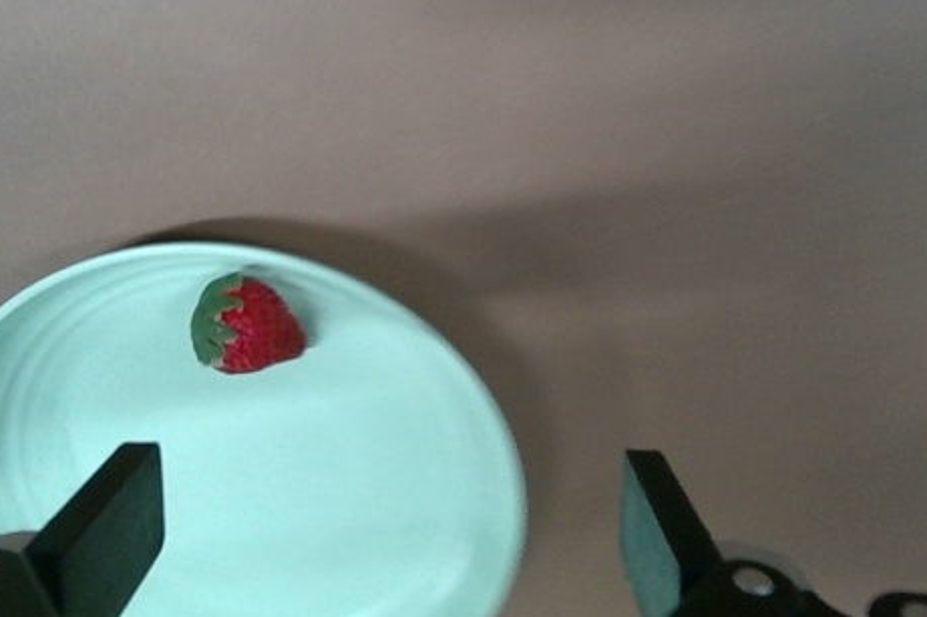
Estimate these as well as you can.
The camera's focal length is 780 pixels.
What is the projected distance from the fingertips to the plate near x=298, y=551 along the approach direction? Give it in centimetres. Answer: about 11.9 centimetres
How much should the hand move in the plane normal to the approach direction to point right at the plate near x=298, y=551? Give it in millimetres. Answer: 44 millimetres to the left and 80 millimetres down
